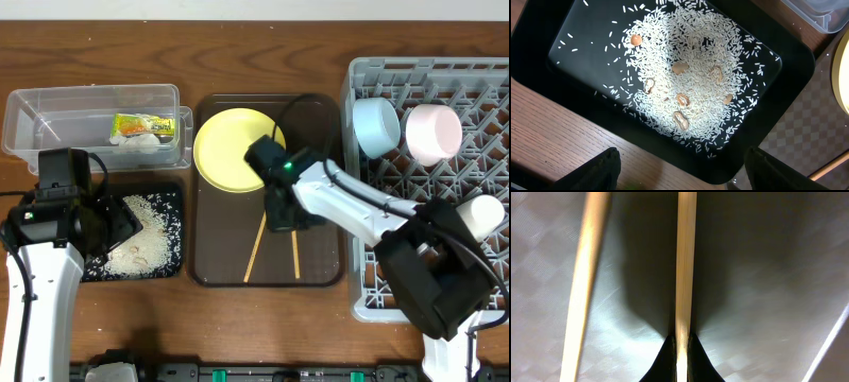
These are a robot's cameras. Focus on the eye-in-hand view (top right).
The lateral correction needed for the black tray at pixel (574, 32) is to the left.
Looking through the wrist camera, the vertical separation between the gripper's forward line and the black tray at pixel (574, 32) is 52mm up.
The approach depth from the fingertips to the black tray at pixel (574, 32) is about 132mm.
